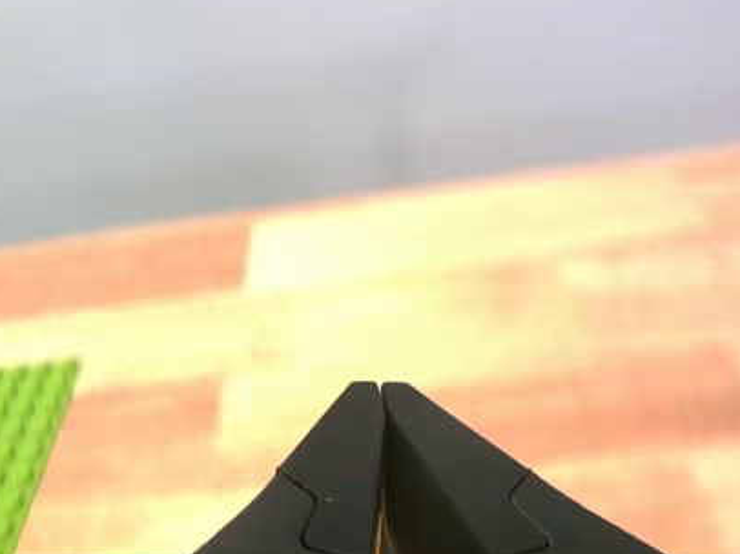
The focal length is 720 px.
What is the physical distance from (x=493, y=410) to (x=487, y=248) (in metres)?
0.136

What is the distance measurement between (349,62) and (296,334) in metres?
0.651

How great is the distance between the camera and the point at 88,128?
3.347ft

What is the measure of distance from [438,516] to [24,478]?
0.351 m

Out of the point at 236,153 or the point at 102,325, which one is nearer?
the point at 102,325

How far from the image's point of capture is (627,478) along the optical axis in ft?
1.066

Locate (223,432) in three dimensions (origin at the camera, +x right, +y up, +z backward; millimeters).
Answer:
(-77, -82, -374)

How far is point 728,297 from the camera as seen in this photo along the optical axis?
40.7 cm

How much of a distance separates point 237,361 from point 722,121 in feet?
3.029

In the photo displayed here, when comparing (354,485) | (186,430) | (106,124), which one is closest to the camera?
(354,485)

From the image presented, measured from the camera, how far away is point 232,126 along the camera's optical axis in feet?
3.401

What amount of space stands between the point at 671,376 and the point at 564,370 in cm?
5.1

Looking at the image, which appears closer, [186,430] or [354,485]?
[354,485]

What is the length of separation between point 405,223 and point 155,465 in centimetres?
23.6

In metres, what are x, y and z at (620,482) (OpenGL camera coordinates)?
(0.111, -0.091, -0.325)

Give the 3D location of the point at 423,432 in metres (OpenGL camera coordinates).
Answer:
(0.006, -0.019, -0.086)

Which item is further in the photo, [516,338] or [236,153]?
[236,153]

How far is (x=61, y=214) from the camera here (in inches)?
43.44

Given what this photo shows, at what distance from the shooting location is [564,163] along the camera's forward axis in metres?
1.106

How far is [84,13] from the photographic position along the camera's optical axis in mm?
921

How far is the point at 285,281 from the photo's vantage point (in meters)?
0.469

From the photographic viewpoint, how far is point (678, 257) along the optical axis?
0.439 meters

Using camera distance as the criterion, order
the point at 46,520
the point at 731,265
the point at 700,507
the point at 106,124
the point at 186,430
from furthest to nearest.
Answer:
the point at 106,124 → the point at 731,265 → the point at 186,430 → the point at 46,520 → the point at 700,507
